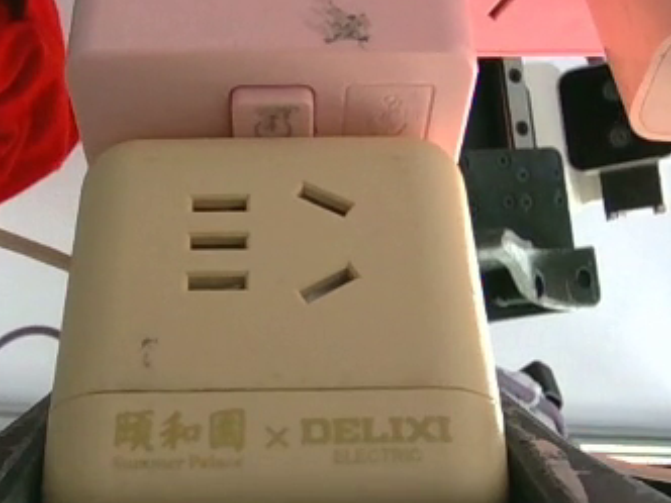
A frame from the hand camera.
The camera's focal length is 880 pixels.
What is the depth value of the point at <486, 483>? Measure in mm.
Approximately 101 mm
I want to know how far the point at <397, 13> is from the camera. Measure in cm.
Approximately 12.6 cm
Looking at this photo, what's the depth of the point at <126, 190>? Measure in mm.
Approximately 119 mm
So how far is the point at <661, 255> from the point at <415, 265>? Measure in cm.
Approximately 84.9 cm
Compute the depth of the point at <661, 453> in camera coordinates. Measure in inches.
Approximately 41.8 in
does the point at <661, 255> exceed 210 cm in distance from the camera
No
